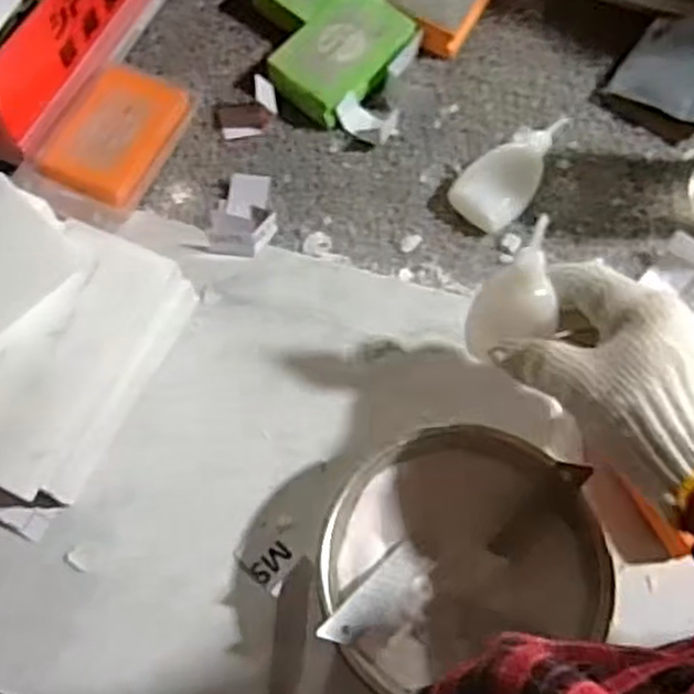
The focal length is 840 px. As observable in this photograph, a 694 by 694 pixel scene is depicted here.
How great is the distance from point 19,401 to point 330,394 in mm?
180

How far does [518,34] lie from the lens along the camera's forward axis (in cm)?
62.2

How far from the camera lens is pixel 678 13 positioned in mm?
607

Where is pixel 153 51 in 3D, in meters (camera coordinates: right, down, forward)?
(-0.143, -0.219, 0.615)

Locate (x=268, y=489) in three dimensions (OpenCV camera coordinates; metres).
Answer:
(-0.046, 0.084, 0.493)

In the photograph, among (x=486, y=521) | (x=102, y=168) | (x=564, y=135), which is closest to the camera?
(x=486, y=521)

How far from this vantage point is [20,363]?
17.67 inches

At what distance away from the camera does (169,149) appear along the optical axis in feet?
1.906

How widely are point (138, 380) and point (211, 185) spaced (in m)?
0.155

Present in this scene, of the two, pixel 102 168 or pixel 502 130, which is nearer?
pixel 102 168

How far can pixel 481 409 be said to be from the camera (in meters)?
0.500

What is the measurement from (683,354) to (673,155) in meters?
0.269

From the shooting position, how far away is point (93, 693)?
0.457m

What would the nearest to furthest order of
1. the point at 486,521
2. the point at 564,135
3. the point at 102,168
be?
the point at 486,521 → the point at 102,168 → the point at 564,135

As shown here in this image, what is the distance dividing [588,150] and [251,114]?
238 millimetres

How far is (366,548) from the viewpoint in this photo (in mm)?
453

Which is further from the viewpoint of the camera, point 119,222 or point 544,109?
point 544,109

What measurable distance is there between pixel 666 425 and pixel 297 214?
0.296 m

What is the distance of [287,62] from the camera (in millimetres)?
577

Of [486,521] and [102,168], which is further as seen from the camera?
[102,168]

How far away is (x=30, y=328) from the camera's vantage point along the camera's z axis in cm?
45.2

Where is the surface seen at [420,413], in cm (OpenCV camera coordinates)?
(4.4, 4.0, 50.6)

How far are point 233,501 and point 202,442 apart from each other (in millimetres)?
40
